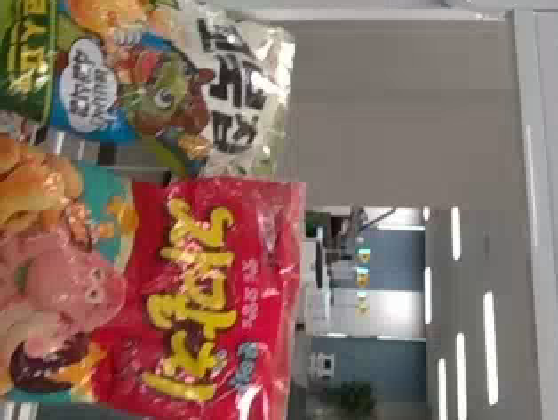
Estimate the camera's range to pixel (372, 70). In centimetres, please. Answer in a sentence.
I'd say 177.2 cm.
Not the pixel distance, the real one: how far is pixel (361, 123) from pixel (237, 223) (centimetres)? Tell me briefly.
About 151.0 cm, straight-line.
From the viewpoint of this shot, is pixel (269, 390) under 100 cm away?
Yes
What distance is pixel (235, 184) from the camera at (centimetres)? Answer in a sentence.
That's 46.1 cm.
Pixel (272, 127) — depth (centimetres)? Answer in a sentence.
The depth is 50.8 cm.
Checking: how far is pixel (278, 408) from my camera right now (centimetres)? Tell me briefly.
44.9 cm from the camera.
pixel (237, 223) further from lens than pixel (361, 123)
No
